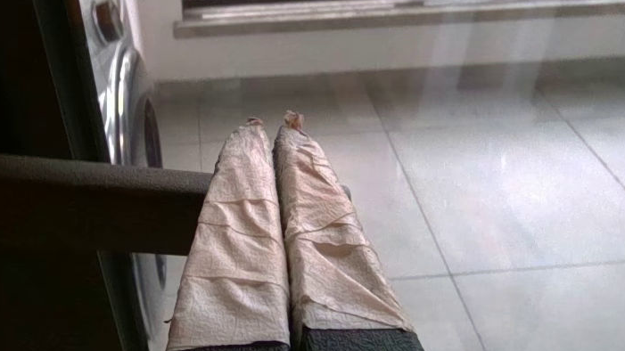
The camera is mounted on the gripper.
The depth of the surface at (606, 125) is 2.1 metres.
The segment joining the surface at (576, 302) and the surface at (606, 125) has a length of 0.8 metres.
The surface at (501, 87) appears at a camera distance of 2.2 metres.
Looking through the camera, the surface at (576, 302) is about 1.5 metres away.
